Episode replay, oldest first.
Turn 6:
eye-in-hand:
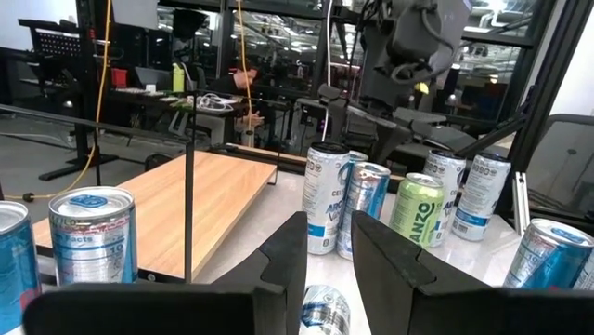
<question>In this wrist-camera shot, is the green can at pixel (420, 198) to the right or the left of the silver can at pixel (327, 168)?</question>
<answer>right</answer>
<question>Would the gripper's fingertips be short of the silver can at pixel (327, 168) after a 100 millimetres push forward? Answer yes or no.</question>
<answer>yes</answer>
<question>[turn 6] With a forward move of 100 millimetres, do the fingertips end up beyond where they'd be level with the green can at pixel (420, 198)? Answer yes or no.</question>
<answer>no</answer>
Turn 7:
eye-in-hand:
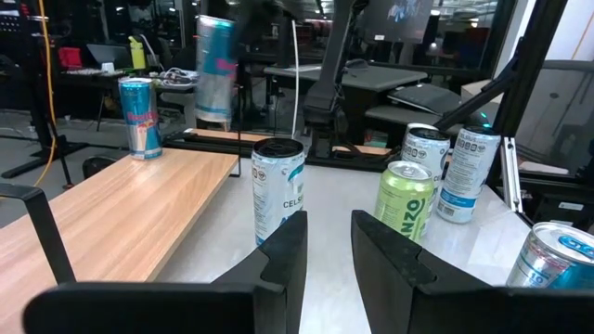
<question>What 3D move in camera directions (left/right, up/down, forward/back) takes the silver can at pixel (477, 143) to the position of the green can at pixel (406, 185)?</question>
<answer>133 millimetres to the left, 58 millimetres down, 83 millimetres back</answer>
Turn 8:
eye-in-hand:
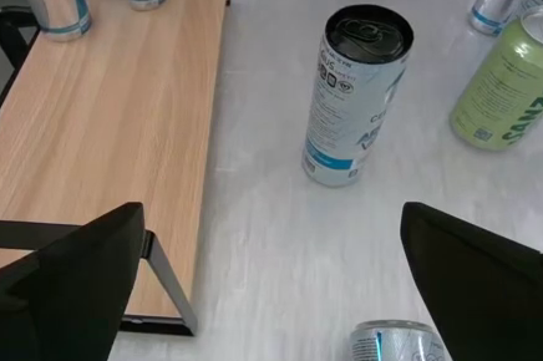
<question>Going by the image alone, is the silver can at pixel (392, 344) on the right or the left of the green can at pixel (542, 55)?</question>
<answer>left</answer>
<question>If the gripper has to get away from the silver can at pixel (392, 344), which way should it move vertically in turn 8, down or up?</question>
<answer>up</answer>
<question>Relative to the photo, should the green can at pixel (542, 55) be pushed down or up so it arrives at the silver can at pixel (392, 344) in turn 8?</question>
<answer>down</answer>
